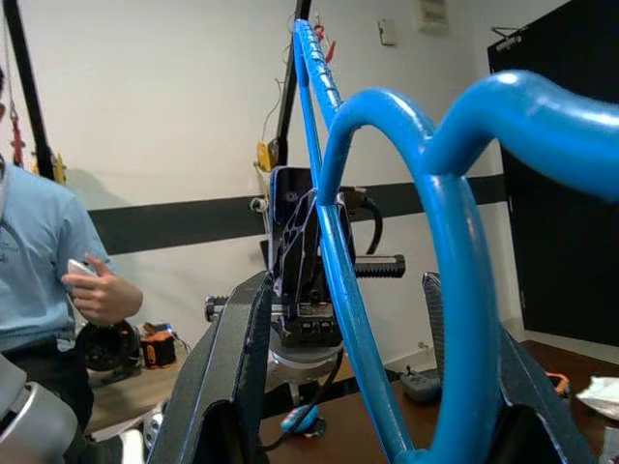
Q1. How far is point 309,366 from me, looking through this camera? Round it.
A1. 28 cm

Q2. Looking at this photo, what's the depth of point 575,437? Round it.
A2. 6 cm

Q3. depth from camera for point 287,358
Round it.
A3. 27 cm

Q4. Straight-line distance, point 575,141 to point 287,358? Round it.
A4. 25 cm

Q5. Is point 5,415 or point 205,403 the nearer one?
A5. point 205,403

